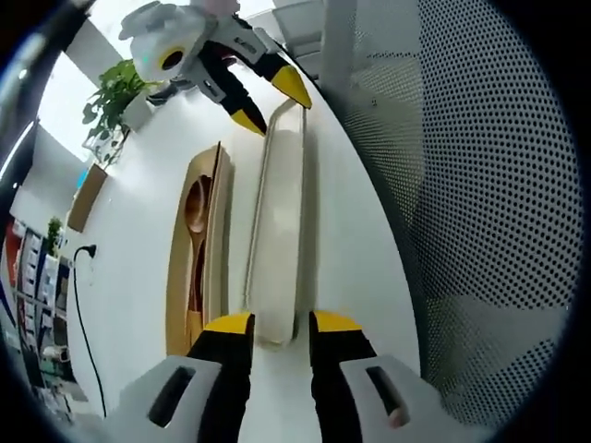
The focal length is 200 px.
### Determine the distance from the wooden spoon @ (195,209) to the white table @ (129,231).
Somewhere around 21.1 cm.

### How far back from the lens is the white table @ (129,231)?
Looks like 26.1 cm.

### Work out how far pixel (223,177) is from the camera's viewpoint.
Depth: 18.8 cm.

